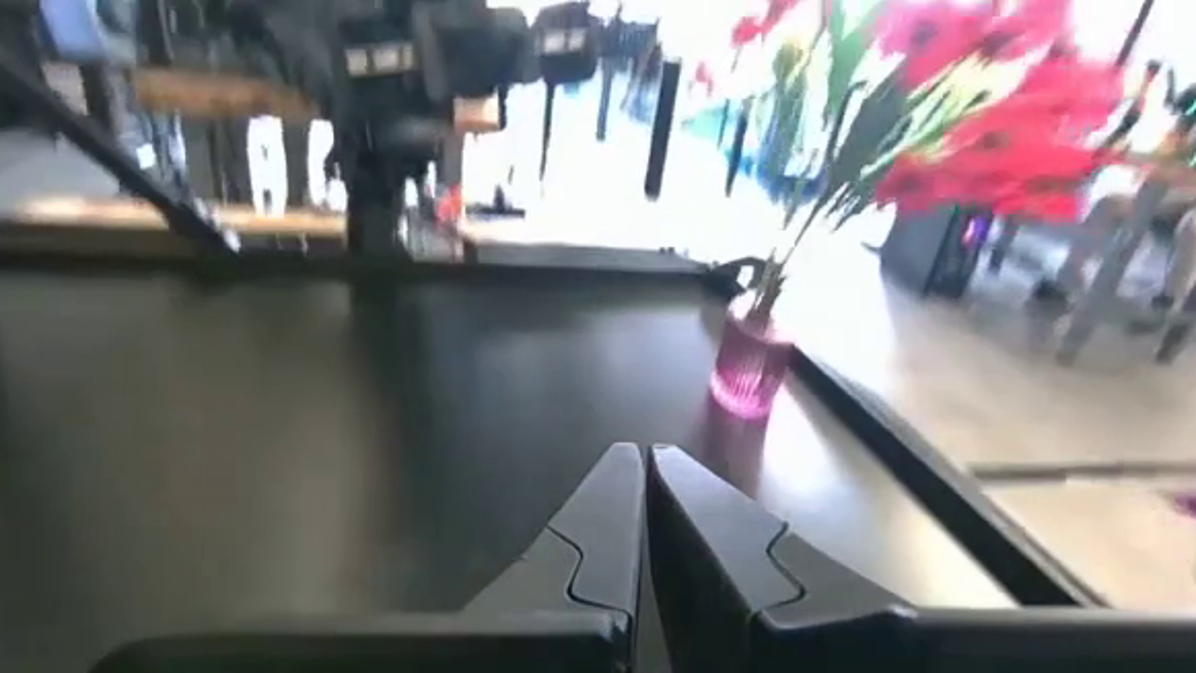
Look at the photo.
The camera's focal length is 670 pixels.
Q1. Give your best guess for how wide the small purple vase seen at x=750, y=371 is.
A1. 5.1cm, roughly.

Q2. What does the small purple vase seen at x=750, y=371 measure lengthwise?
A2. About 8.2cm.

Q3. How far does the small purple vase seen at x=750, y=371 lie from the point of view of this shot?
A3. The small purple vase seen at x=750, y=371 sits about 49.3cm away.

